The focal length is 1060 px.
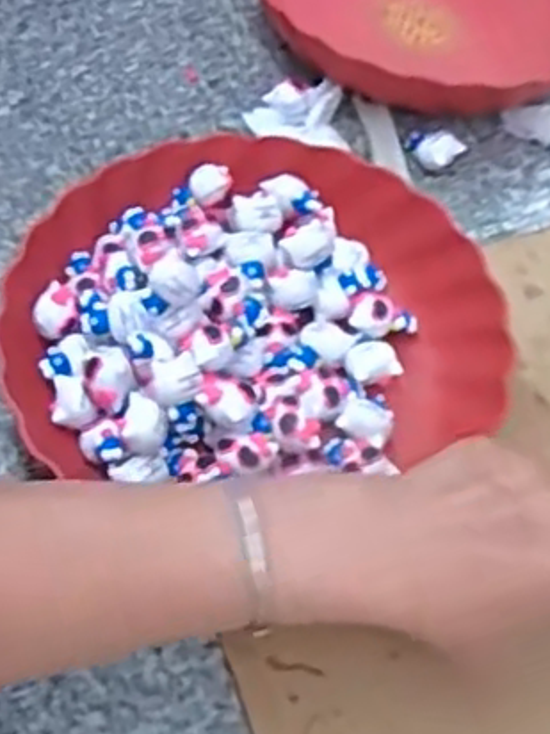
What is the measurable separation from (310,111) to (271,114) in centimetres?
2.5

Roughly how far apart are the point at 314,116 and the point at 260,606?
362 millimetres

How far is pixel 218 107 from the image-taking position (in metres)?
0.675

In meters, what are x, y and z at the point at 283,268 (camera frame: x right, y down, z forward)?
(0.004, -0.053, 0.562)

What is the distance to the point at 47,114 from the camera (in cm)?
66.0

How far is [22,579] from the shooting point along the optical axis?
1.197ft

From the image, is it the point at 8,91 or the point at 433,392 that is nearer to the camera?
the point at 433,392

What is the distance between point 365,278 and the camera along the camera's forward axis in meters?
0.582

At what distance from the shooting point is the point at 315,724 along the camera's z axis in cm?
47.0

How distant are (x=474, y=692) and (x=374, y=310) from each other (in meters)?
0.188

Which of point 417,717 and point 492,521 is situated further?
point 417,717

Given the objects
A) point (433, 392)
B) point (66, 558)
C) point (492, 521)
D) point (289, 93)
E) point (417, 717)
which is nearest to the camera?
point (66, 558)

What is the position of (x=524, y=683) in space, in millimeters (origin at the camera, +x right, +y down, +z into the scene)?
(108, 136, 495)

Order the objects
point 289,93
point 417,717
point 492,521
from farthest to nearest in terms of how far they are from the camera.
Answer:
point 289,93 → point 417,717 → point 492,521

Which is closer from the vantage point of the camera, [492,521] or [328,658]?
[492,521]

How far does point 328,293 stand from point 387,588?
7.87 inches

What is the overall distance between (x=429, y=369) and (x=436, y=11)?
309 millimetres

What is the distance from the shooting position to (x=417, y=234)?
0.585m

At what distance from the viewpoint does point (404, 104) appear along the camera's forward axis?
67.0cm

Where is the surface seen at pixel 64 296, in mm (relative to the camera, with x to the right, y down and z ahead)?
(-108, -36, 537)

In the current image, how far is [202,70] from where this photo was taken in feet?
2.278

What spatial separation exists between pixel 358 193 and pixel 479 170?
0.376 ft

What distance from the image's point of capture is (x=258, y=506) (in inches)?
15.84
